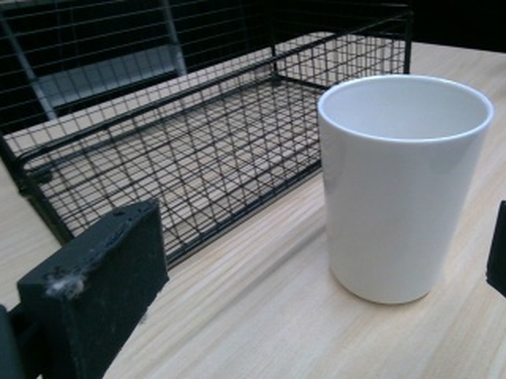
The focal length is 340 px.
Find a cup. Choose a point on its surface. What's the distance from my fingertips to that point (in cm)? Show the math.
Where the fingertips would meet: at (325, 212), depth ≈ 11.4 cm
Cup: at (404, 185), depth ≈ 13.1 cm
Ahead = object depth - fingertip depth = 13.1 - 11.4 = 1.7 cm
Right of the fingertips ≈ 3.2 cm
Down from the fingertips ≈ -0.9 cm
Straight-line distance = √(ahead² + right² + down²) = √(1.7² + 3.2² + (-0.9)²) = 3.7 cm
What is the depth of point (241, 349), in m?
0.167
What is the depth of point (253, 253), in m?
0.220
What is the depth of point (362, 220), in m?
0.149
